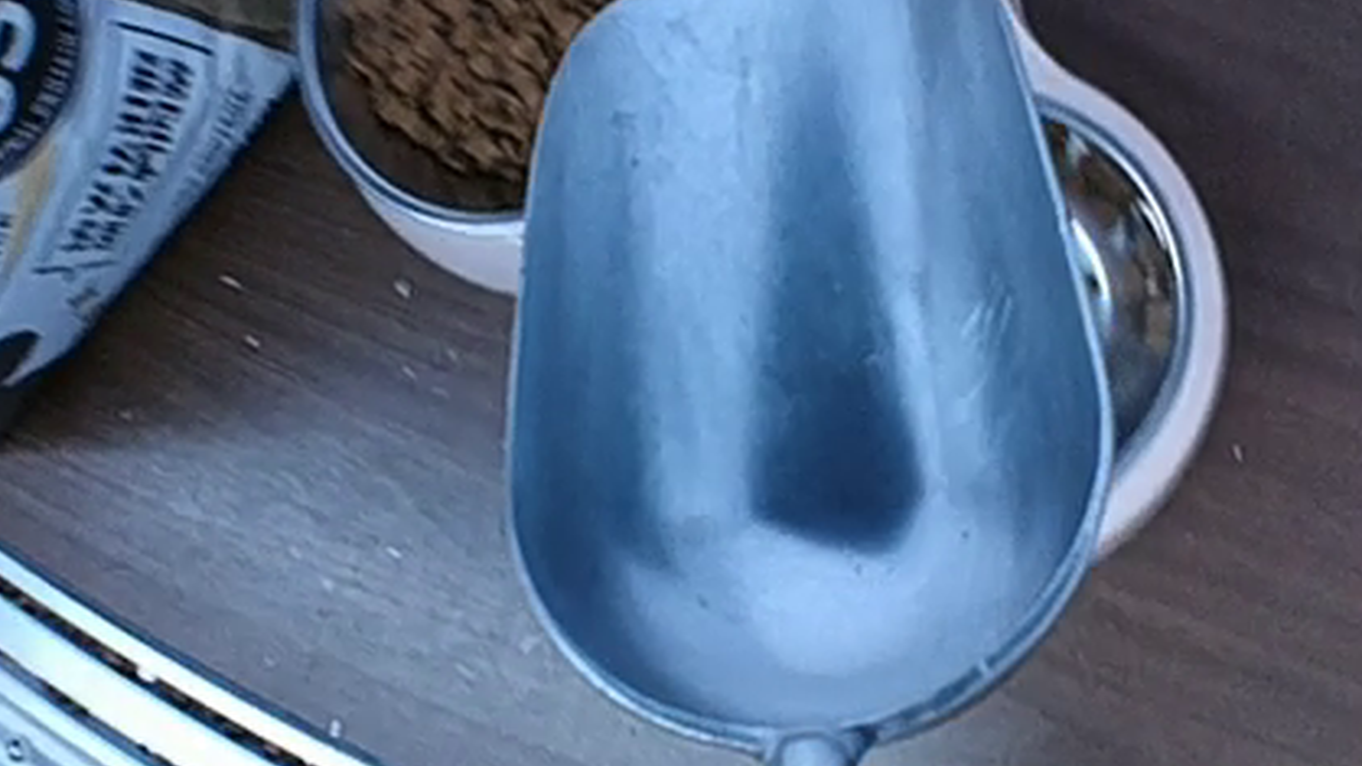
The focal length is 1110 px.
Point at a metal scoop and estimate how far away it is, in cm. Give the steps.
Location: (812, 418)
Endpoints: (528, 582), (1108, 441)
Span in the image = √((1108 − 528)² + (582 − 441)²) = 597 px
True span ≈ 6.0 cm
Depth = focal length × true span ÷ span in the image = 1110 × 6.0 ÷ 597 = 11.2 cm
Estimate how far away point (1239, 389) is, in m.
0.324
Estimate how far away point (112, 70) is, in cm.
25.9
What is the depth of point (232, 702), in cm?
33.9
